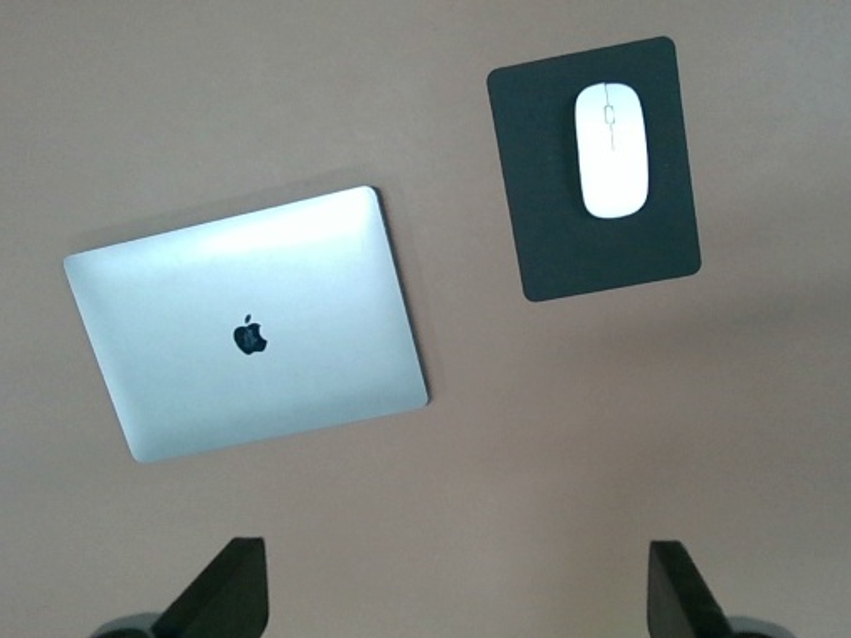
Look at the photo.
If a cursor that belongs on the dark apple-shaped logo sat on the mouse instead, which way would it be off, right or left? right
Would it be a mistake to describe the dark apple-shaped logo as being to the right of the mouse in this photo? yes
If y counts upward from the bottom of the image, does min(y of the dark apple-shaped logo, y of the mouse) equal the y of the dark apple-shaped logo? yes
